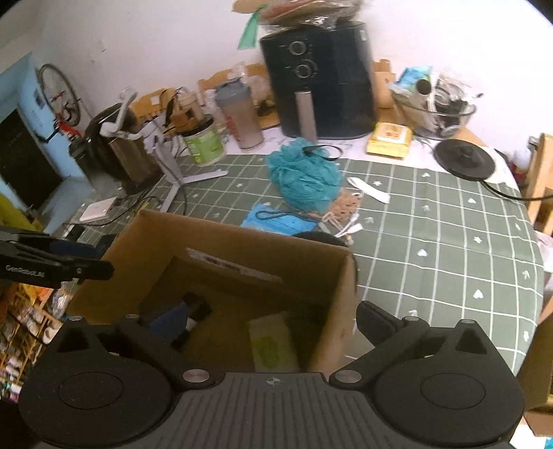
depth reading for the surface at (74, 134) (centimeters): 157
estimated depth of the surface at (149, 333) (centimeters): 8
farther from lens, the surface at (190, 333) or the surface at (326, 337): surface at (190, 333)
